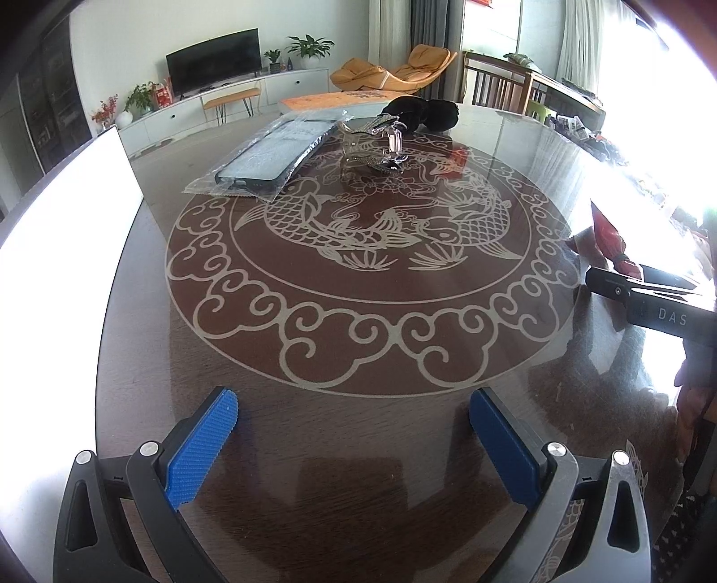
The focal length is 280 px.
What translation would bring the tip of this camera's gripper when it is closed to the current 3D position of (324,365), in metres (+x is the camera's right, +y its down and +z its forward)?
(-0.012, -0.010, -0.004)

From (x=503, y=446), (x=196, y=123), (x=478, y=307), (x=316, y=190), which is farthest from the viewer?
(x=196, y=123)

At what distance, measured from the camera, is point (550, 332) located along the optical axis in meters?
0.133

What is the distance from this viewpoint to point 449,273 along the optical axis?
0.158 m

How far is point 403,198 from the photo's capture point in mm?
204

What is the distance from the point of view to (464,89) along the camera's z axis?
1.619 meters

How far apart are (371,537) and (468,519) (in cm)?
4.1

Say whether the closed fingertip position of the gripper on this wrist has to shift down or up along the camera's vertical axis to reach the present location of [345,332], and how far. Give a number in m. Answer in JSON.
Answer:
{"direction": "up", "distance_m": 0.024}

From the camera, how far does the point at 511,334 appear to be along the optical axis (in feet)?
0.438

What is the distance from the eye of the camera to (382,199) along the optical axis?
0.203 m

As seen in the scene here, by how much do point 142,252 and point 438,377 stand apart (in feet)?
0.776

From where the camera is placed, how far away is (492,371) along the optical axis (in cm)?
12.2

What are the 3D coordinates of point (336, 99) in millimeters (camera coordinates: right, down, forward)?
(-23, -335, 342)

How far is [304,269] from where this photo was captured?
16.1 cm

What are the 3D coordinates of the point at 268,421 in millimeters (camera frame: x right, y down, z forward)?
(-36, 48, 110)

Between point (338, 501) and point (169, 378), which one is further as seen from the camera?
point (169, 378)

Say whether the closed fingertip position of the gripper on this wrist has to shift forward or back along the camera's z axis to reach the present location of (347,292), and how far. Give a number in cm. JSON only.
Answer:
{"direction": "forward", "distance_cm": 1.9}

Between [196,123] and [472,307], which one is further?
[196,123]

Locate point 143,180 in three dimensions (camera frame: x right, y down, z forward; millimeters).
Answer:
(-289, -181, 271)

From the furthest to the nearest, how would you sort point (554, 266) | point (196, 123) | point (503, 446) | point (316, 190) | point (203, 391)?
1. point (196, 123)
2. point (316, 190)
3. point (554, 266)
4. point (203, 391)
5. point (503, 446)

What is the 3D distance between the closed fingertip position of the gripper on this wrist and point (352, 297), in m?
0.046

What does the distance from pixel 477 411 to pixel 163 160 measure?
48.4cm

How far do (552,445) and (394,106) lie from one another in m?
0.357

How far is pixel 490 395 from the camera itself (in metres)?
0.097

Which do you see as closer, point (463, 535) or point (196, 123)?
point (463, 535)

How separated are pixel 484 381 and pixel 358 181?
0.187 m

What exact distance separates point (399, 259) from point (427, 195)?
3.35 inches
